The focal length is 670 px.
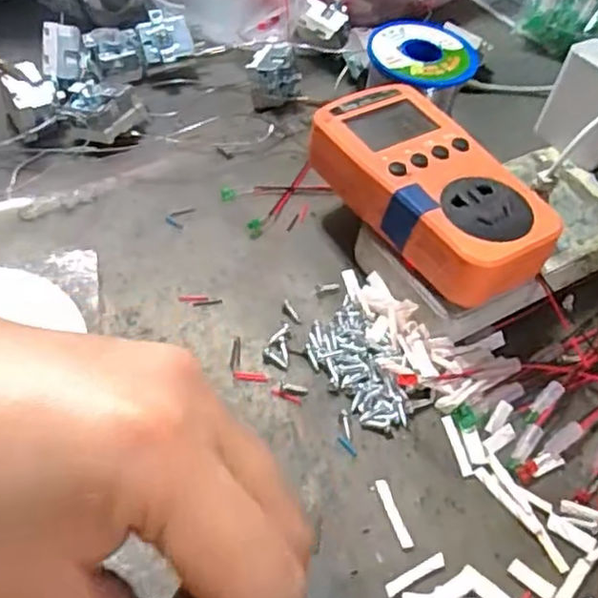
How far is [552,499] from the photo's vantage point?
0.976 feet

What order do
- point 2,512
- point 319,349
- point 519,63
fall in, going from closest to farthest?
1. point 2,512
2. point 319,349
3. point 519,63

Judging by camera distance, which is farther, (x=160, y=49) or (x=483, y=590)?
(x=160, y=49)

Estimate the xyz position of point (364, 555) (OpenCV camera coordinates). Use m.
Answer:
(0.026, 0.101, 0.274)

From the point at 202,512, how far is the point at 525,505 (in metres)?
0.20

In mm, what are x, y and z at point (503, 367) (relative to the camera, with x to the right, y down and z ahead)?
(97, 32, 328)

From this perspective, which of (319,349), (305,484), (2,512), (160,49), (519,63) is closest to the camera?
(2,512)

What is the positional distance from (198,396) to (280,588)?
44mm

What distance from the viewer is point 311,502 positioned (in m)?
0.28

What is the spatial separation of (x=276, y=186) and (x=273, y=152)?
0.110ft

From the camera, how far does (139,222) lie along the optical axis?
0.37 metres

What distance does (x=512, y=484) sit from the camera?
0.30m

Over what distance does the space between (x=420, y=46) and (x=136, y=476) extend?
351 mm

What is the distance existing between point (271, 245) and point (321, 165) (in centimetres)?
5.5

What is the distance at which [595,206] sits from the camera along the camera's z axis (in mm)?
374

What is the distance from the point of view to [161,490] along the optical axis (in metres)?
0.14

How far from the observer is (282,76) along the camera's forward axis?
437 mm

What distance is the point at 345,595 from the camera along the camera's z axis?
0.26 meters

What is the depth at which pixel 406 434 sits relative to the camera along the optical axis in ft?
1.01

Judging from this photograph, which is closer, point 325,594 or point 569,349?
point 325,594

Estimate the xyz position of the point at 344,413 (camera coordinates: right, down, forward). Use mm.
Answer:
(20, 52, 310)

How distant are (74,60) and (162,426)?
34.9cm
